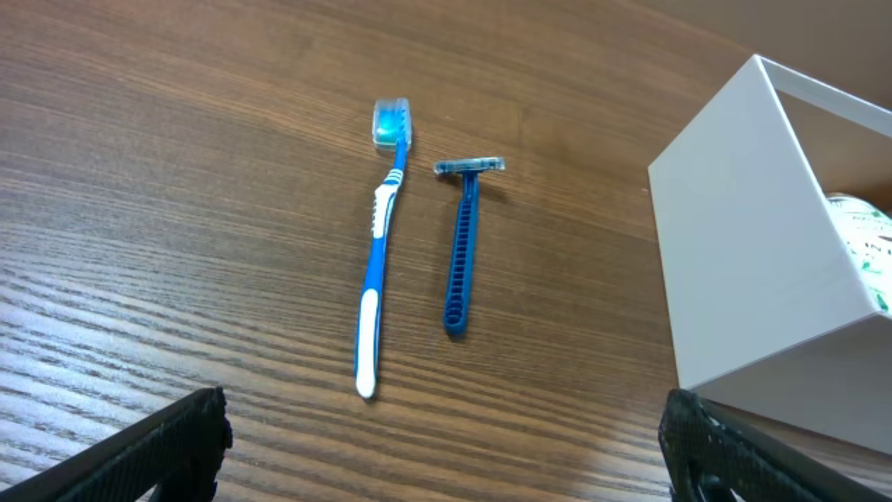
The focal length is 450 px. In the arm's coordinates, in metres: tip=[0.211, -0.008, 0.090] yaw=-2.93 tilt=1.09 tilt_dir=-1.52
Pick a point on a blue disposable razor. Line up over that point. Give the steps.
Blue disposable razor: at (468, 168)
Going straight down, the gripper lands at: (366, 483)
Gap right in the picture ≈ 0.042 m
Gap up in the picture ≈ 0.174 m
Picture right, in the arm's axes = (cos(yaw), sin(yaw)) = (cos(-2.93), sin(-2.93)) = (-0.978, -0.210)
Picture up, in the arm's axes = (-sin(yaw), cos(yaw)) = (0.210, -0.978)
Move = gap right × picture right + gap up × picture up = 0.042 × (-0.978, -0.210) + 0.174 × (0.210, -0.978) = (-0.005, -0.179) m
New position = tip + move = (0.211, -0.008) + (-0.005, -0.179) = (0.206, -0.187) m
Length of the move = √((-0.005)² + (-0.179)²) = 0.179 m
Already lined up (within 0.02 m)? 0.179 ≥ 0.02, so no
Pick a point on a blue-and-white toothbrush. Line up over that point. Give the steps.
Blue-and-white toothbrush: at (392, 124)
Going straight down, the gripper lands at: (366, 483)
Gap right in the picture ≈ -0.007 m (measured in the arm's xy plane; from this camera angle, the point appears right of the landing spot)
Gap up in the picture ≈ 0.199 m
Picture right, in the arm's axes = (cos(yaw), sin(yaw)) = (cos(-2.93), sin(-2.93)) = (-0.978, -0.210)
Picture up, in the arm's axes = (-sin(yaw), cos(yaw)) = (0.210, -0.978)
Move = gap right × picture right + gap up × picture up = -0.007 × (-0.978, -0.210) + 0.199 × (0.210, -0.978) = (0.049, -0.193) m
New position = tip + move = (0.211, -0.008) + (0.049, -0.193) = (0.260, -0.201) m
Length of the move = √(0.049² + (-0.193)²) = 0.199 m
Already lined up (within 0.02 m)? 0.199 ≥ 0.02, so no
